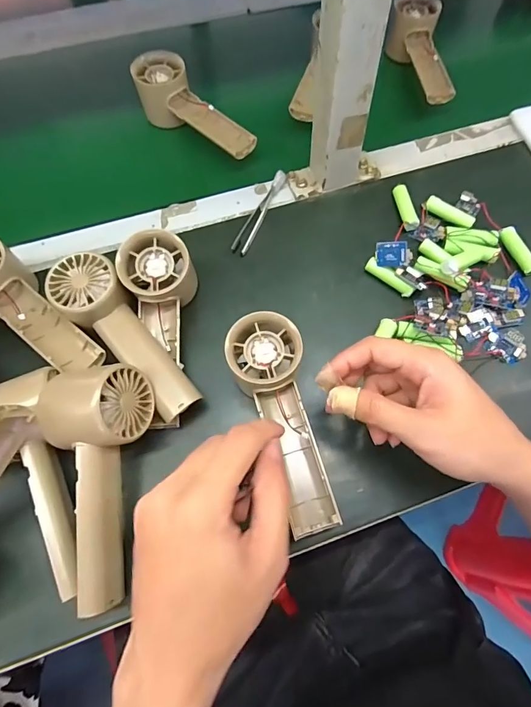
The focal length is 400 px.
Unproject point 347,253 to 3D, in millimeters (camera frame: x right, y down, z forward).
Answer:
(80, -98, 378)

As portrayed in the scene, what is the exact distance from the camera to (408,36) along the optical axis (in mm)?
463

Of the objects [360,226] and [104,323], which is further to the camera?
[360,226]

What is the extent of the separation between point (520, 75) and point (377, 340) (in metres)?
0.646

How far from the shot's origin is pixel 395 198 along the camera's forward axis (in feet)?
1.302

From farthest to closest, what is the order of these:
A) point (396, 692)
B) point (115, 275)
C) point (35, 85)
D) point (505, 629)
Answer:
point (35, 85), point (505, 629), point (396, 692), point (115, 275)

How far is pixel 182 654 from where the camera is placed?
18.5 cm

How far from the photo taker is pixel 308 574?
1.585 feet

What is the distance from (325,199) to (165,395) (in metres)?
0.254

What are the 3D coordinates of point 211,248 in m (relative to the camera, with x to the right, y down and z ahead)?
(-0.053, -0.105, 0.393)

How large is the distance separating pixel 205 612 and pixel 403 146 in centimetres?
46.3

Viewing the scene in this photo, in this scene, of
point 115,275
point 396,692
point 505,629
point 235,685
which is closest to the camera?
point 115,275

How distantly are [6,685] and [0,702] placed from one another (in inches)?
0.59

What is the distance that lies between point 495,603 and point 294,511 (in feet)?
2.841

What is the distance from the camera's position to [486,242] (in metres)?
0.368

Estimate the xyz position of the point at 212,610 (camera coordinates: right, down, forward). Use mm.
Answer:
(-23, 112, 184)

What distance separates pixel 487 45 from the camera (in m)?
0.600

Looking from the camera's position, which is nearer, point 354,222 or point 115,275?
point 115,275

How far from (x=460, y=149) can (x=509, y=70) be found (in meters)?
0.333

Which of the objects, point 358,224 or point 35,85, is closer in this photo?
point 358,224

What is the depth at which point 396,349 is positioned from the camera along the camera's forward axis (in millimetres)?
246

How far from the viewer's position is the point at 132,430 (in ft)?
0.939

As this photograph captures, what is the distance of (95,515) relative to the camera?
280 millimetres
